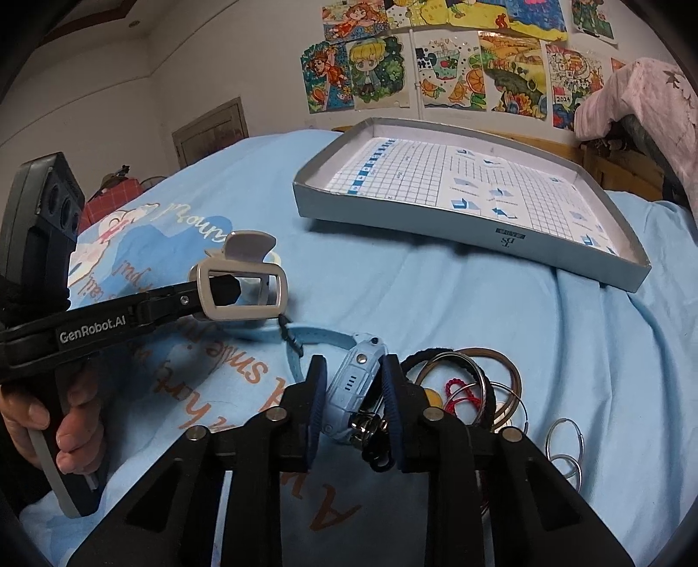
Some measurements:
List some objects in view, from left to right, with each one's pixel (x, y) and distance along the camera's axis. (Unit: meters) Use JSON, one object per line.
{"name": "colorful drawing", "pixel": [326, 73], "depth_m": 0.920}
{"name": "gray cardboard box lid", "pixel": [396, 174], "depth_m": 0.278}
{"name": "silver bangle", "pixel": [470, 366], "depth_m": 0.122}
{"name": "brown bracelet", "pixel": [504, 413], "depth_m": 0.105}

